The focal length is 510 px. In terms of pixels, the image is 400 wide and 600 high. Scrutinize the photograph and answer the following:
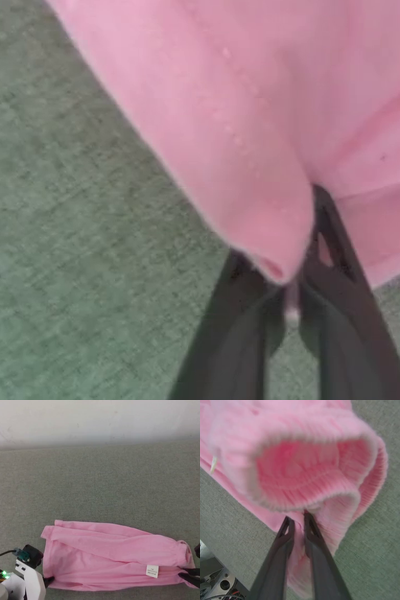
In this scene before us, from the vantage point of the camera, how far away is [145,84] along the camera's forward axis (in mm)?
97

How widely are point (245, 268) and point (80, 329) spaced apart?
0.144 ft

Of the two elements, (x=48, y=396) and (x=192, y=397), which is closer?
(x=192, y=397)

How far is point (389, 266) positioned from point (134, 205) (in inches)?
2.14

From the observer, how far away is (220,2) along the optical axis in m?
0.095

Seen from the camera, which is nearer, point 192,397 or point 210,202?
point 192,397

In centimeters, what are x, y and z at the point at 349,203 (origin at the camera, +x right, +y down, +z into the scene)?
(3.1, 0.1, 10.6)

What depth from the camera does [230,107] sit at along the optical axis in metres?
0.097

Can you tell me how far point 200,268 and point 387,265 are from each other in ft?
0.129

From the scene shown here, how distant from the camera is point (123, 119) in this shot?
10.2 cm

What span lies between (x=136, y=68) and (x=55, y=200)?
0.029 meters

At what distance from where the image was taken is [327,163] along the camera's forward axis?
102 mm

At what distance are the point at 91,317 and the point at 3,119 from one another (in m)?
0.041

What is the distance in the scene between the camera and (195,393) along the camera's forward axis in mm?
64

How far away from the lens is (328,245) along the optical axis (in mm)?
89

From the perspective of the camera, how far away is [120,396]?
116 millimetres

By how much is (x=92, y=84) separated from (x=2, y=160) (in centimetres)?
2.1

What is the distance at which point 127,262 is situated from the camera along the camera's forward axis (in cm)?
10.9

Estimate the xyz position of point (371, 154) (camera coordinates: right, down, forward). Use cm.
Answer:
(3.5, -0.9, 10.1)

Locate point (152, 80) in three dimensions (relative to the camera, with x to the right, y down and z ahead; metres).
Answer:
(-0.009, -0.022, 0.097)
